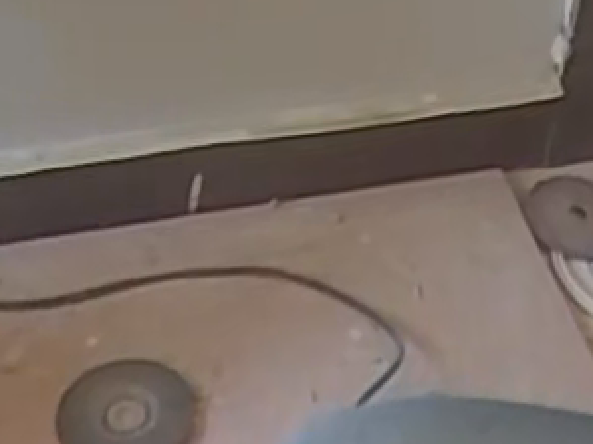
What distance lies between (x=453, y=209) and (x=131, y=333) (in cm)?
29.2

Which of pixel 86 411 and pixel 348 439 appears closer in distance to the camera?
pixel 348 439

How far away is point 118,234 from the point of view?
1041mm

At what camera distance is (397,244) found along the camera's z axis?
1.037 meters

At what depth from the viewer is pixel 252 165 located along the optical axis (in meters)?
1.025

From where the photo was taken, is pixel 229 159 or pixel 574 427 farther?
pixel 229 159

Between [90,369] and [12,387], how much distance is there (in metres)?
0.060

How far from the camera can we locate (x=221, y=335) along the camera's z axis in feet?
3.158

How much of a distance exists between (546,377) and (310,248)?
210 mm

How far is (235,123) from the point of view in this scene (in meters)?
1.023

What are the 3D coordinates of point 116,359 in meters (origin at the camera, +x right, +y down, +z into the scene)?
(-0.138, 0.105, 0.956)

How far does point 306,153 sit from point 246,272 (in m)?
0.109

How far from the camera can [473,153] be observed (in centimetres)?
107.4

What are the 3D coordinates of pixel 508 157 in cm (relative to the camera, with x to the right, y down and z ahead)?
(17.9, -5.5, 108.2)

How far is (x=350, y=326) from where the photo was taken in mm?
971

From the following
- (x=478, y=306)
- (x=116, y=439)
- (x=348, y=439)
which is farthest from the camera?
(x=478, y=306)

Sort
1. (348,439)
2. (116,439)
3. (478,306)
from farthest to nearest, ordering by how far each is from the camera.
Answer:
(478,306) → (116,439) → (348,439)

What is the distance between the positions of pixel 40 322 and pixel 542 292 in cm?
39.6

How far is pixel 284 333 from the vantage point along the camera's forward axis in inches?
38.27

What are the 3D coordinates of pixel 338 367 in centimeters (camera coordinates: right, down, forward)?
(3.1, 10.9, 95.3)

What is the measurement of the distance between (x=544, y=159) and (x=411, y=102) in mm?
137

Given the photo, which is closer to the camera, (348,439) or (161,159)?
(348,439)

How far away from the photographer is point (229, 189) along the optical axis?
41.57 inches
